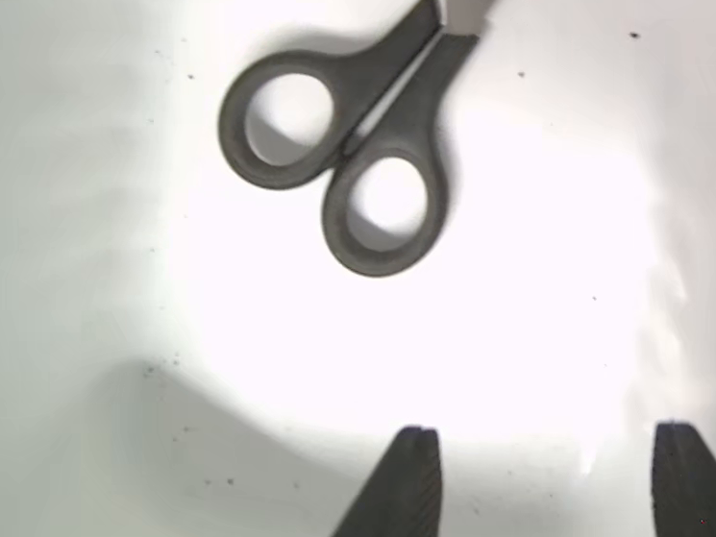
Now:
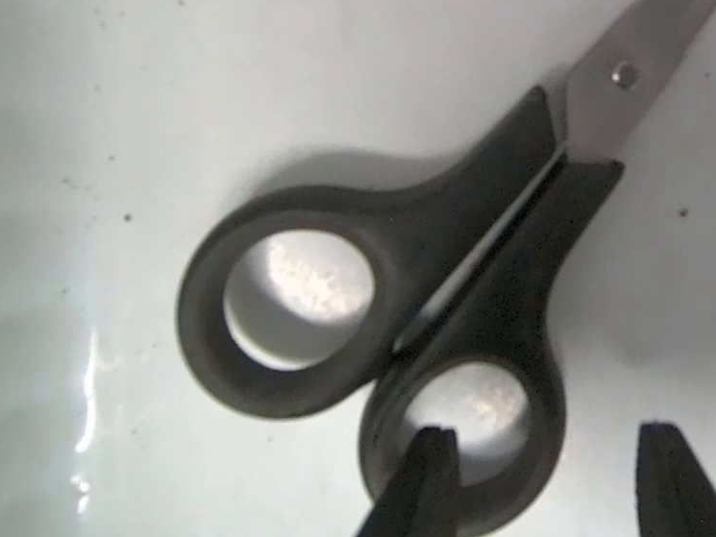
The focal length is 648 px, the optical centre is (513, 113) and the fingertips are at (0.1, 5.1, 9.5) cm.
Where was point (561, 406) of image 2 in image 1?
[446, 191]
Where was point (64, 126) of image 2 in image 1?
[158, 17]
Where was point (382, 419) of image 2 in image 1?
[337, 193]
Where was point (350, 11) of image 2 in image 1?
out of view
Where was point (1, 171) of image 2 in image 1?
[119, 38]
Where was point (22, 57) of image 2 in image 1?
out of view
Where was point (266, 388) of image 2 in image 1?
[264, 171]
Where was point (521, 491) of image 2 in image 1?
[418, 243]
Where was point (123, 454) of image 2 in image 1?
[177, 232]
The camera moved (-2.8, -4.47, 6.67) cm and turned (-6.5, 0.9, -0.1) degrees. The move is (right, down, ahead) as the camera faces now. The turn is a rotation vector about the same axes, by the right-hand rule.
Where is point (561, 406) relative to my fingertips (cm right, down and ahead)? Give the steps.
In image 1: (446, 191)
Lens distortion: small
Without the rotation = (446, 191) rotated by (6.5, -0.9, 0.1) degrees = (436, 117)
Shift in y = 117 - 406 = -289 px
Pixels from centre = 117 - 113 = 4 px
Depth = (focal length · move down - pixels from centre · move ahead) / shift = (648 · (-4.47) - 4 · 6.67) / (-289) = (-2896.56 - 26.68) / (-289) = -2923.24 / (-289) = 10.1 cm
Right of the camera ≈ 0.8 cm
Down from the camera ≈ 4.3 cm
Offset = (right, down, depth) - fingertips = (0.8, 4.3, 10.1) - (0.1, 5.1, 9.5) = (0.7, -0.8, 0.6) cm
Would the fingertips close on that exact spot? maybe
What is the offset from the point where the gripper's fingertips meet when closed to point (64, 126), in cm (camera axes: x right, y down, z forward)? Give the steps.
In image 1: (158, 17)
Lens distortion: small
Without the rotation = (158, 17) rotated by (6.5, -0.9, 0.1) degrees = (136, -62)
Shift in y = -62 - 126 = -188 px
Pixels from centre = -62 - 113 = -175 px
Depth = (focal length · move down - pixels from centre · move ahead) / shift = (648 · (-4.47) - (-175) · 6.67) / (-188) = (-2896.56 - (-1167.25)) / (-188) = -1729.31 / (-188) = 9.2 cm
Right of the camera = (x - centre x) · depth / focal length = (64 - 513) · 9.2 / 648 = -6.4 cm
Down from the camera = (y - centre y) · depth / focal length = (126 - 113) · 9.2 / 648 = 0.2 cm
Offset = (right, down, depth) - fingertips = (-6.4, 0.2, 9.2) - (0.1, 5.1, 9.5) = (-6.5, -4.9, -0.3) cm
Would the fingertips close on that exact spot? no
